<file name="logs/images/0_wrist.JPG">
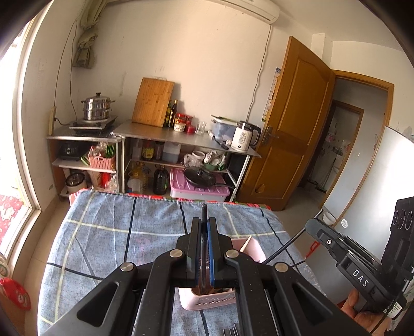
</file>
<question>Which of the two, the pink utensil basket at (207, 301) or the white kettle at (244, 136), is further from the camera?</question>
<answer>white kettle</answer>
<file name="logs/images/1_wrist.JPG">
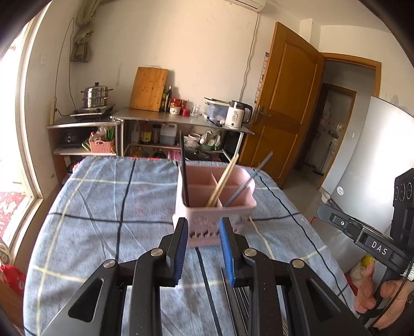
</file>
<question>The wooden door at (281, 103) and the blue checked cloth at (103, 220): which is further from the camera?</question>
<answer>wooden door</answer>
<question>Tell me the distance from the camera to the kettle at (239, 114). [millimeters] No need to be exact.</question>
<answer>1209</answer>
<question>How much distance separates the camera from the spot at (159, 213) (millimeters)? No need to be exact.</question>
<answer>367</answer>
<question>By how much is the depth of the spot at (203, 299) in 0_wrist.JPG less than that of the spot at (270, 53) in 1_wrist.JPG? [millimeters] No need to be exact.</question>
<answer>796</answer>
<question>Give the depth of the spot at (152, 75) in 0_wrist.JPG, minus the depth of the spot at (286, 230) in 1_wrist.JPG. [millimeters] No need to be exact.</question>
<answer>771</answer>
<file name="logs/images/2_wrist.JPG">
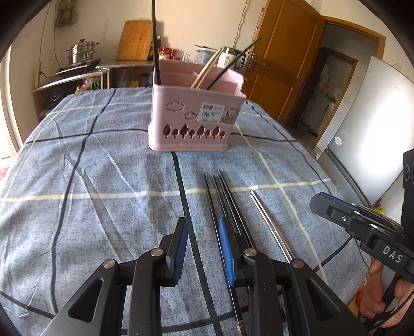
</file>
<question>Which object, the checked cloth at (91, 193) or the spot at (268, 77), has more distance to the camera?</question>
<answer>spot at (268, 77)</answer>
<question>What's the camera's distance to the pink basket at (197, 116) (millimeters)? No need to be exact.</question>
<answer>229</answer>
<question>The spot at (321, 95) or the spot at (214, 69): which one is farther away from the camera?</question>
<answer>spot at (321, 95)</answer>
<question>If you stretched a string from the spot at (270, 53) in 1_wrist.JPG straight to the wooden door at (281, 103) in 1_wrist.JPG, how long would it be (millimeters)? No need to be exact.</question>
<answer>536</answer>
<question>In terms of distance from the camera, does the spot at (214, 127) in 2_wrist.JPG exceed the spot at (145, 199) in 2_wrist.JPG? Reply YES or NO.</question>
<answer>YES</answer>
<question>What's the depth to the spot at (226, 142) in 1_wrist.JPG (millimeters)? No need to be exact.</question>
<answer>1687</answer>
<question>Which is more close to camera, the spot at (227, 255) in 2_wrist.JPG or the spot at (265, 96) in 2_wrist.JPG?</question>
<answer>spot at (227, 255) in 2_wrist.JPG</answer>
